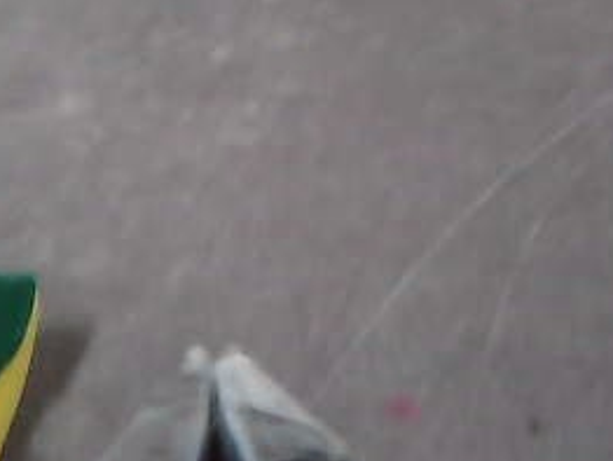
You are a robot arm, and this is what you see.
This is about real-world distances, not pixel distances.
distance between point (487, 186) and point (380, 300) - 0.09 metres
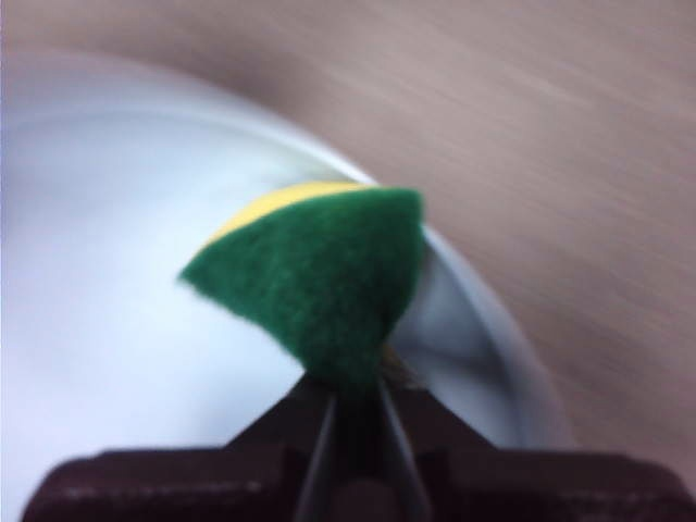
distance between point (283, 325) and point (658, 467) - 0.07 metres
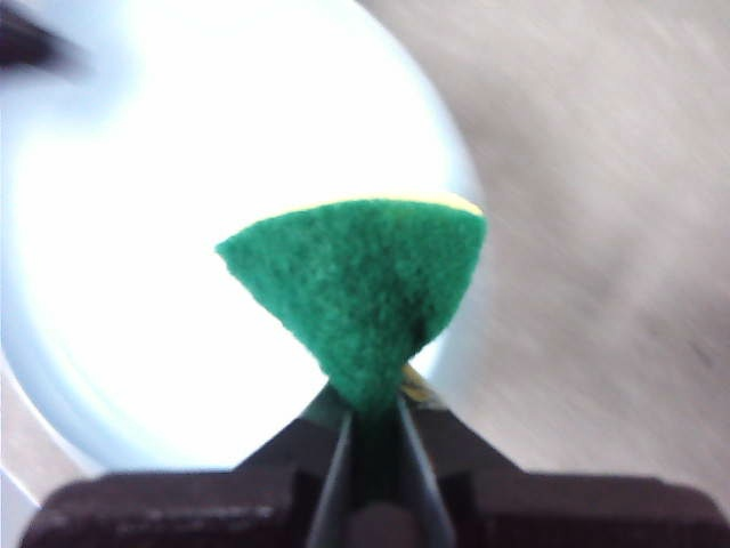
distance between point (657, 354) and point (395, 224) - 0.19 metres
